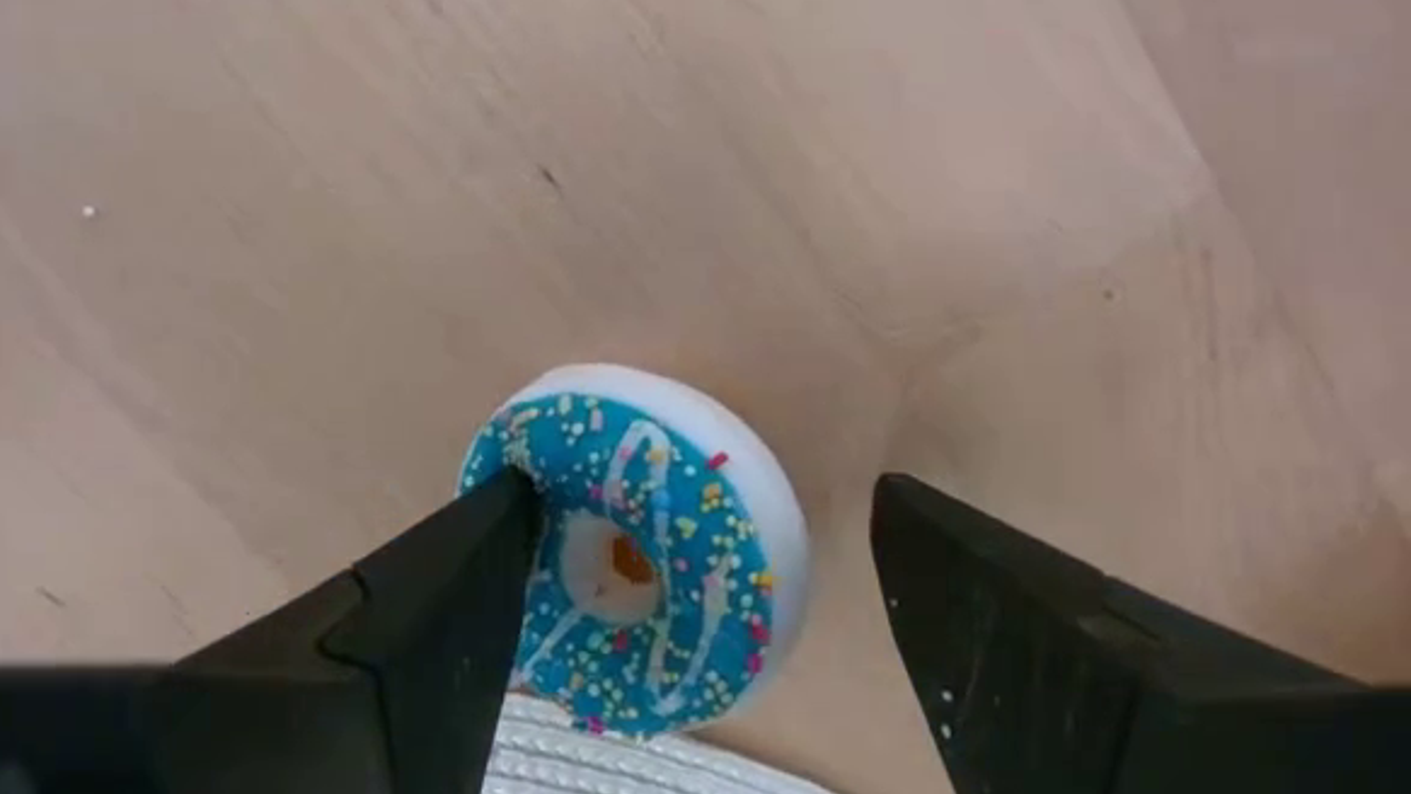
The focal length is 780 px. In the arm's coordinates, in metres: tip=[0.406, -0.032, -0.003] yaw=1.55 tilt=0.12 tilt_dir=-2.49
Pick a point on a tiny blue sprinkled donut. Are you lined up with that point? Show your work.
Tiny blue sprinkled donut: pixel (671, 565)
Going straight down, the gripper lands at: (708, 524)
Offset right in the image ≈ -0.005 m
Offset up in the image ≈ 0.000 m
Image right, in the arm's axes = (cos(yaw), sin(yaw)) = (cos(1.55), sin(1.55)) = (0.021, 1.000)
Image up, in the arm's axes = (-sin(yaw), cos(yaw)) = (-1.000, 0.021)
Move = offset right × image right + offset up × image up = -0.005 × (0.021, 1.000) + 0.000 × (-1.000, 0.021) = (0.000, -0.005) m
Goal = tip + move = (0.406, -0.032) + (0.000, -0.005) = (0.406, -0.037) m
Distance to move = √(0.000² + (-0.005)²) = 0.005 m
Lined up (within 0.02 m)? 0.005 < 0.02, so yes
